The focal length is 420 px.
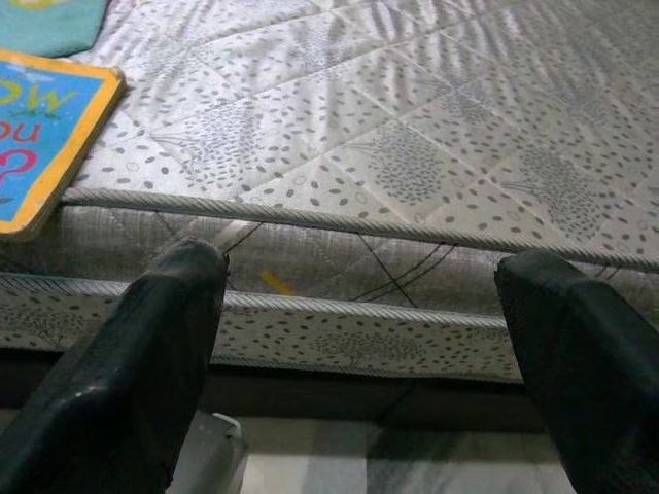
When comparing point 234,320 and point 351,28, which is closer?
point 234,320

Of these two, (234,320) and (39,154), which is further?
(234,320)

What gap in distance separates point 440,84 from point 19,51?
403mm

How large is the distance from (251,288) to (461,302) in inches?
6.63

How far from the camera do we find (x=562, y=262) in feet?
0.275

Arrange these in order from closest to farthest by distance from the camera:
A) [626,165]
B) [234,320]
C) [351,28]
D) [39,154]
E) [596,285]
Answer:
[596,285] → [39,154] → [234,320] → [626,165] → [351,28]

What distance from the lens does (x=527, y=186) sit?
0.377m

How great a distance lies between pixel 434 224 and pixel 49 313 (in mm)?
326

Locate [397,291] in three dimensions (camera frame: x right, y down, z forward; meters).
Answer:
(0.054, 0.039, 0.331)

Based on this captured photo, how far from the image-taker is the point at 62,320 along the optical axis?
1.186ft

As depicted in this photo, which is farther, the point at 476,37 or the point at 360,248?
the point at 476,37

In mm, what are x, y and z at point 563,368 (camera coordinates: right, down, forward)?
(41, 22, 74)

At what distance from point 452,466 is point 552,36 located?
0.647 metres

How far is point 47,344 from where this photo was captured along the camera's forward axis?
1.324ft

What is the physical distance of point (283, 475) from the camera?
1.921 feet

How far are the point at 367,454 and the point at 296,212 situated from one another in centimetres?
47.1

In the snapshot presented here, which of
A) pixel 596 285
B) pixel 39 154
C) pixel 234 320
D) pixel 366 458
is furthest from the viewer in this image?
pixel 366 458

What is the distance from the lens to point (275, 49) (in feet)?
1.467

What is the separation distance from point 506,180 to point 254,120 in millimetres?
231

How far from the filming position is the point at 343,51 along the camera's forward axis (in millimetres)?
467

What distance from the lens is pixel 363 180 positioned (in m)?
0.344

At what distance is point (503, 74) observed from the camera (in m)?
0.498

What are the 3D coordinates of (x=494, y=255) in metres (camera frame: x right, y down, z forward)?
(0.130, 0.010, 0.329)
